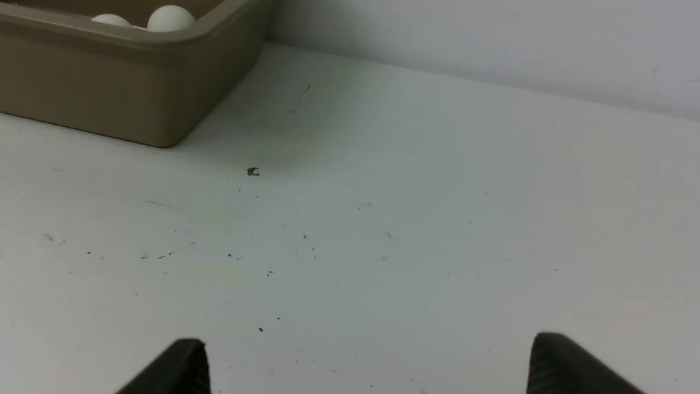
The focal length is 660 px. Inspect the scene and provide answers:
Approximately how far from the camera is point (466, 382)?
310mm

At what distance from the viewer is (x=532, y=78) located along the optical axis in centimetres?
58.5

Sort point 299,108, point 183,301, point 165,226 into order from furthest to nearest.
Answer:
point 299,108 → point 165,226 → point 183,301

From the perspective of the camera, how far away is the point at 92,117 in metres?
0.442

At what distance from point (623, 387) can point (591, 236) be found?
0.334m

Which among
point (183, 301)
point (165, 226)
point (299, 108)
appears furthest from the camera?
point (299, 108)

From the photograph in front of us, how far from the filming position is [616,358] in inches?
12.98

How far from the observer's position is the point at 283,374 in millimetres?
305

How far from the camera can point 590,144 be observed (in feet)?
1.652

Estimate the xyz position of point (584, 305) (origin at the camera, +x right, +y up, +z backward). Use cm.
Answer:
(12.8, -5.9, -35.9)

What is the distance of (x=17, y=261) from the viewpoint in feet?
1.161

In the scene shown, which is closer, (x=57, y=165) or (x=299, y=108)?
(x=57, y=165)

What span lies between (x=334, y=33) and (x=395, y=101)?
0.108m

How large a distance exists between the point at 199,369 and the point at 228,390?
199 mm

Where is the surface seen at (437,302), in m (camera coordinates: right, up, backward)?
(0.047, -0.057, -0.352)

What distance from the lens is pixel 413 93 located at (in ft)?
1.808

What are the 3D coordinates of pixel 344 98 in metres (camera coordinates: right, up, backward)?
(-0.004, 0.080, -0.535)

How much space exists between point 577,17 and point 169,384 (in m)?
0.528

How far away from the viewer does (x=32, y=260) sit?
1.164 feet

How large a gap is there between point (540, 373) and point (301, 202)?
0.313 meters

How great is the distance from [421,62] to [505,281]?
0.939ft

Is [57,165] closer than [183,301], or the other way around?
[183,301]
